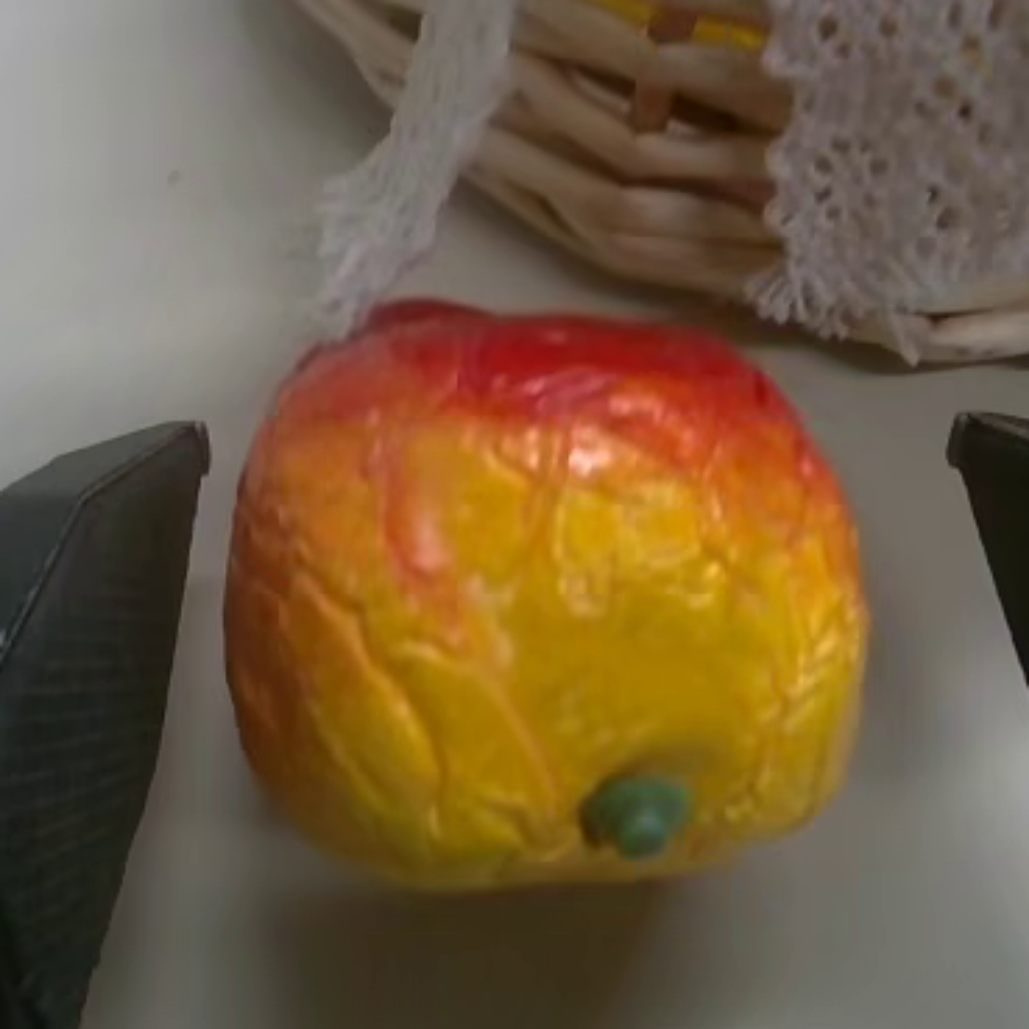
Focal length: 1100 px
<question>If I'm looking through this camera, how far away is the object located at (x=539, y=592) (centimeters)? Leave out the unit.</question>
<answer>7.3</answer>
<question>the object located at (x=539, y=592) how wide
I need it in centimeters. Leave out the unit.</question>
<answer>4.8</answer>
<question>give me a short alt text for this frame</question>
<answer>Wrinkled fake fruit between gripper fingers</answer>
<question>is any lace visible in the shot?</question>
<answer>Yes, there's white lace at the top of the view.</answer>
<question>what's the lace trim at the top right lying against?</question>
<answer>It's draped over the side of a woven wicker basket.</answer>
